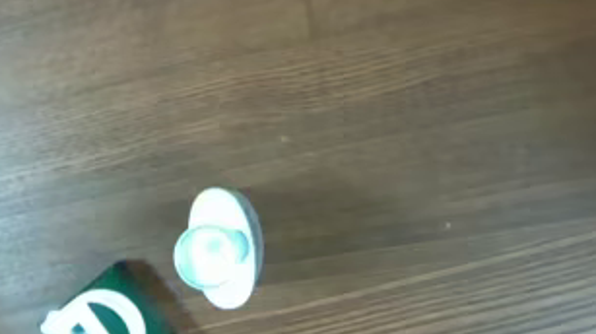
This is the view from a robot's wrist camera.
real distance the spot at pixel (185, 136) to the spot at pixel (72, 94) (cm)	8.3
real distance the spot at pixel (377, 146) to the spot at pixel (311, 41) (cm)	8.2
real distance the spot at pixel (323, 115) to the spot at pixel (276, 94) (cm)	3.4
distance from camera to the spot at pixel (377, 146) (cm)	41.5
